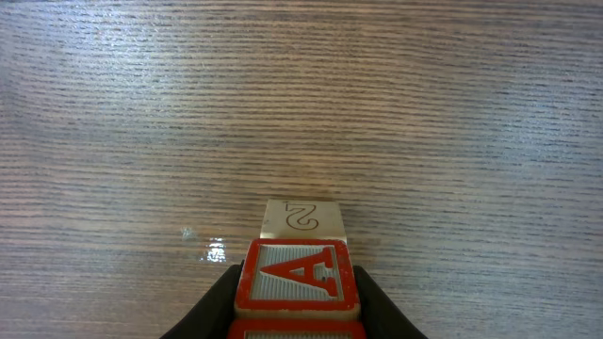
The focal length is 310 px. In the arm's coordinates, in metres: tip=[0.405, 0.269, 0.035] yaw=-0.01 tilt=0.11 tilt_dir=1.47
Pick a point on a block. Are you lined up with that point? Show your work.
Block: pixel (298, 219)
Spot straight below the gripper: (297, 217)
Gap right in the image ≈ 0.000 m
Gap up in the image ≈ 0.009 m
Image right, in the arm's axes = (cos(yaw), sin(yaw)) = (cos(-0.01), sin(-0.01)) = (1.000, -0.010)
Image up, in the arm's axes = (-sin(yaw), cos(yaw)) = (0.010, 1.000)
Move = gap right · image right + gap up · image up = 0.000 · (1.000, -0.010) + 0.009 · (0.010, 1.000) = (0.000, 0.009) m
Target = tip + move = (0.405, 0.269) + (0.000, 0.009) = (0.405, 0.278) m
Distance to move = √(0.000² + 0.009²) = 0.009 m
Lined up (within 0.02 m)? 0.009 < 0.02, so yes
